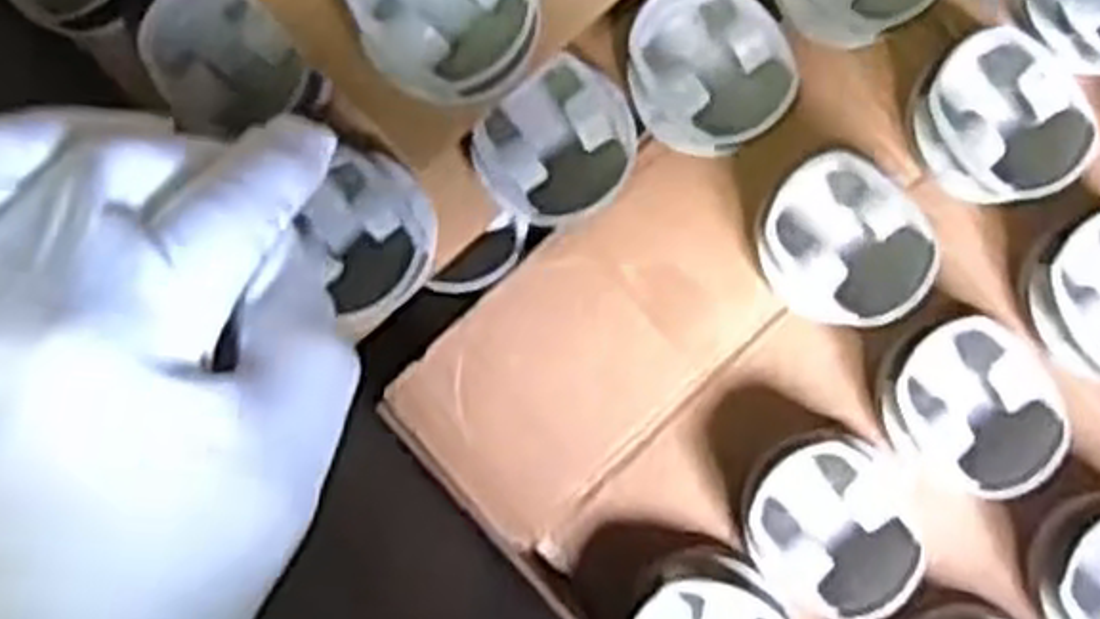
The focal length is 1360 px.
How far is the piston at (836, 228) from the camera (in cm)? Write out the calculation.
Opposite edges: (754, 240), (937, 240)
Actual size ≈ 8.3 cm
Size in the image = 937 - 754 = 183 px
Depth = focal length · actual size / size in the image = 1360 · 8.3 / 183 = 61.7 cm
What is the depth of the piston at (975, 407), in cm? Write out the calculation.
Opposite edges: (880, 412), (1068, 413)
Actual size ≈ 8.5 cm
Size in the image = √((1068 - 880)² + (413 - 412)²) = 188 px
Depth = focal length · actual size / size in the image = 1360 · 8.5 / 188 = 61.5 cm
